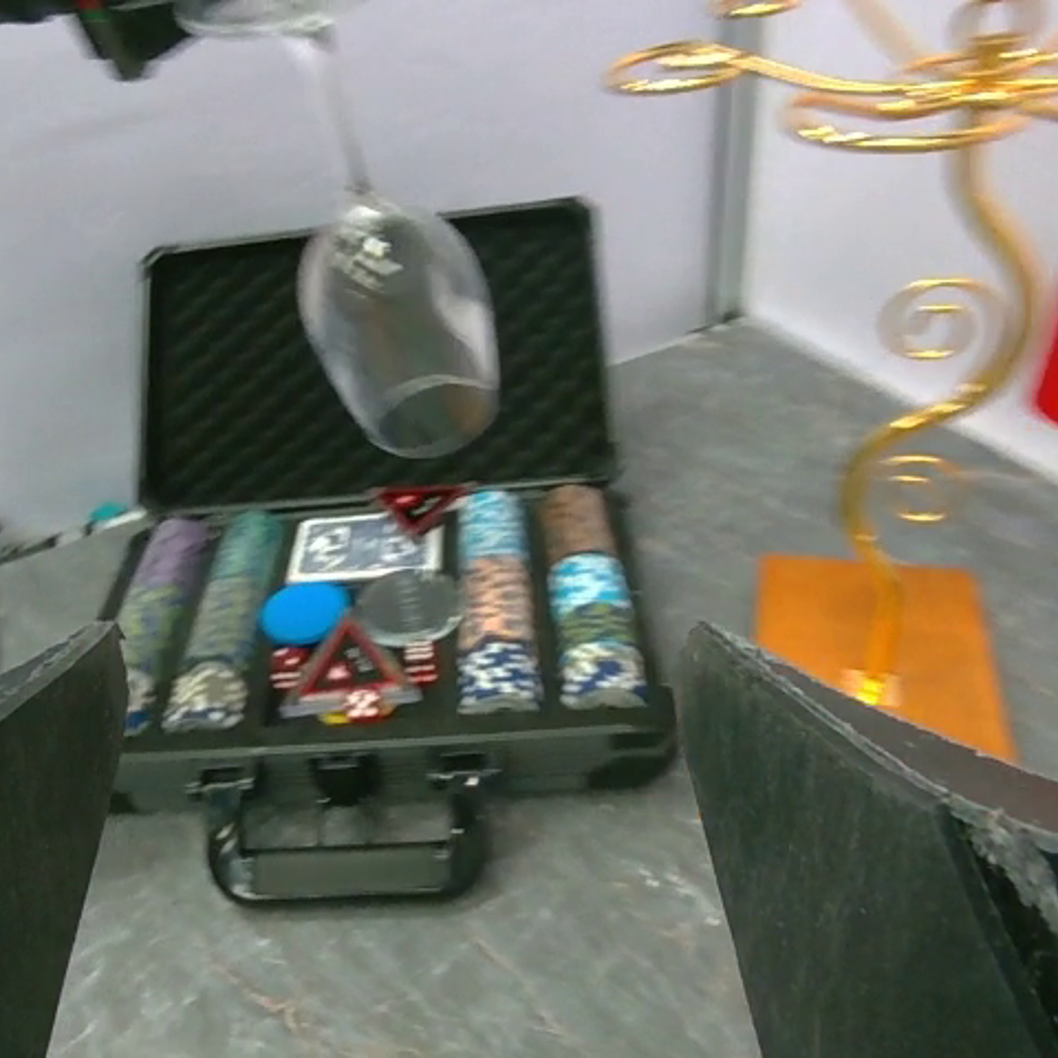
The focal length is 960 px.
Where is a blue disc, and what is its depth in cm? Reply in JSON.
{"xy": [300, 616], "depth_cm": 54.6}
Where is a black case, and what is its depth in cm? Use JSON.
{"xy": [254, 441], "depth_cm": 66.9}
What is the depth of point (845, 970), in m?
0.092
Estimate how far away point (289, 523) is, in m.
0.624
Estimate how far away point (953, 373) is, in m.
0.740
